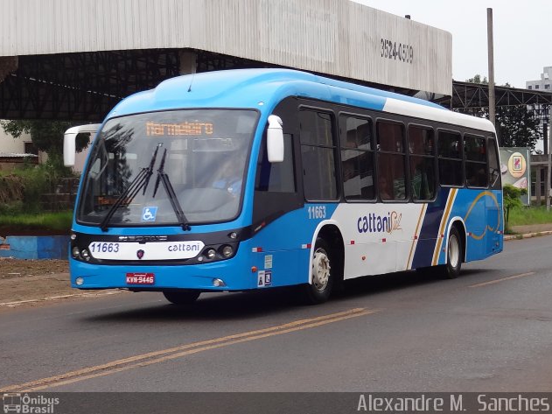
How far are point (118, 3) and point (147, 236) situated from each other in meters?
13.3

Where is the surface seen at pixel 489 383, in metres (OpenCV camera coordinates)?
(1.64, 1.35, 7.99)

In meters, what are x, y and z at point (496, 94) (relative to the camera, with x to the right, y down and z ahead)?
(15.19, -7.72, 71.82)

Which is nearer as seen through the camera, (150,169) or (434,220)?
(150,169)

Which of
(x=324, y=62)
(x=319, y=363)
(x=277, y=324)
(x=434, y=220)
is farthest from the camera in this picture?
(x=324, y=62)

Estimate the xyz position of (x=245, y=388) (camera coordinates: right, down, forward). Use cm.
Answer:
(-23, 136, 780)

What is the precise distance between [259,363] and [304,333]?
212 cm

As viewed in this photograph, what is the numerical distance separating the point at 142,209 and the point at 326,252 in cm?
298

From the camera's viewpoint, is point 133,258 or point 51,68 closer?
point 133,258

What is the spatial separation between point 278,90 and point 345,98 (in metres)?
2.05

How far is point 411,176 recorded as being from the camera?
1706 centimetres

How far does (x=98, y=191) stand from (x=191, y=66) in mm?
13134

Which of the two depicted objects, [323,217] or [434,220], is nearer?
[323,217]

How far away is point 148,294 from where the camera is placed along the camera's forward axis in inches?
681

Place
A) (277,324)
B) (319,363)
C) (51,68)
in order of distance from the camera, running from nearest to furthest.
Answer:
(319,363) → (277,324) → (51,68)

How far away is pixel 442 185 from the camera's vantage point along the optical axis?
18.3m

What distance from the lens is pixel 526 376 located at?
8.33 meters

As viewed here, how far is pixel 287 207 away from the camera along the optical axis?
13.1 meters

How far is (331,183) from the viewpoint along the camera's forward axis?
14.4m

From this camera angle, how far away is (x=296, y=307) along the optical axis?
13.7 metres

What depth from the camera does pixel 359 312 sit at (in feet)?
42.5

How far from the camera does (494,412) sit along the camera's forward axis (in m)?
6.98

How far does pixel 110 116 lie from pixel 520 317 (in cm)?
573
